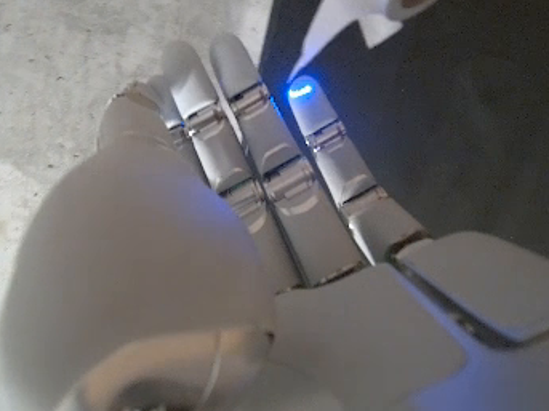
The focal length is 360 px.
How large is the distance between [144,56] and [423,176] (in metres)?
0.61

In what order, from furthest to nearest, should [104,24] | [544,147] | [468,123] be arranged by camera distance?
[104,24] → [468,123] → [544,147]

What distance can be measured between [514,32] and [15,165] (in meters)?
0.86

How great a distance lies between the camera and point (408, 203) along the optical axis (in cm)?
53.9

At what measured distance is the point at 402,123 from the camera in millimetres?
556

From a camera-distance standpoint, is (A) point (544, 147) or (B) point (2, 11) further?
(B) point (2, 11)

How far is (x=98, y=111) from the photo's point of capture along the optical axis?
0.75 m

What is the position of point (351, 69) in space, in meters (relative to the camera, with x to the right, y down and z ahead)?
(0.131, -0.220, 0.645)

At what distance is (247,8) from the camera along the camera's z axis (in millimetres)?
859

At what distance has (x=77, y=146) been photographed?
748mm

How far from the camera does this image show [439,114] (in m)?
0.51

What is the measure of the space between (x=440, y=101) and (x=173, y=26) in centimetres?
57.2

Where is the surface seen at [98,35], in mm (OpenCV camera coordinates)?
(-362, -319, 691)

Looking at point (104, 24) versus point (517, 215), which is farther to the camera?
point (104, 24)

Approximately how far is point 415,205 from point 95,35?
665 mm

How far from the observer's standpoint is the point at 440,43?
1.701ft

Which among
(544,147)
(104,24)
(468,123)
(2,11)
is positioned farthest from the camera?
(104,24)

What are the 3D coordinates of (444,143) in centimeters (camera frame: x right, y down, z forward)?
(22.2, -7.6, 50.5)

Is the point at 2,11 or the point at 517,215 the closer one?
the point at 517,215

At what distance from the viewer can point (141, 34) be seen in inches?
29.09

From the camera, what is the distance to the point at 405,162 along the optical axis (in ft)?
1.80

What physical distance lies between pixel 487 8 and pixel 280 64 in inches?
16.71

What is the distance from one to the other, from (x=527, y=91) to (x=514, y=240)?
0.505 feet
